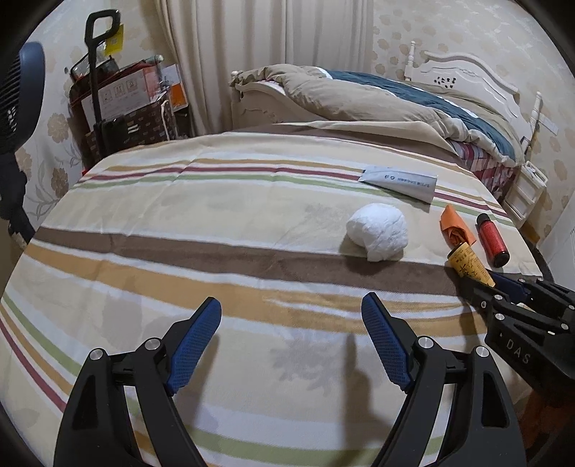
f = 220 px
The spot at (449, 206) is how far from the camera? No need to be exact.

Around 0.19m.

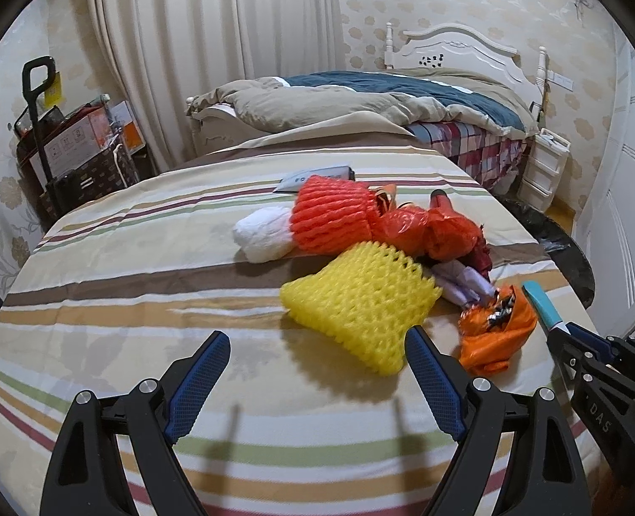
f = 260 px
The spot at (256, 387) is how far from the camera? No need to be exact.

Around 0.13m.

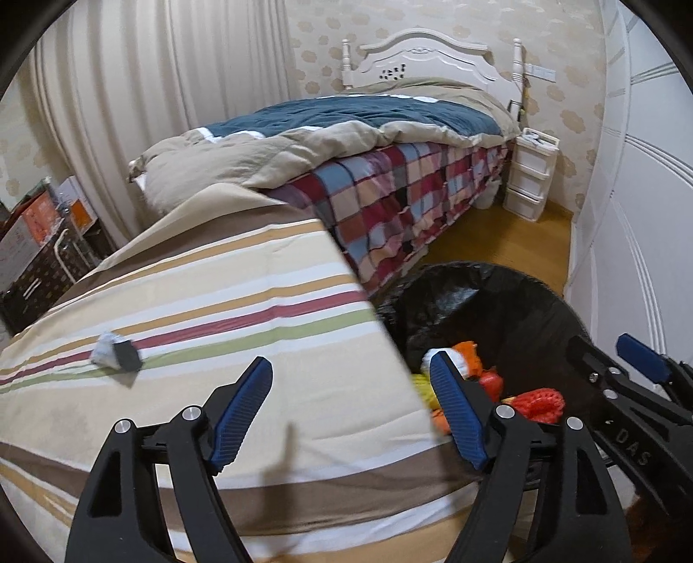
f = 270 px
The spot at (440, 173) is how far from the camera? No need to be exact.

Around 0.74m.

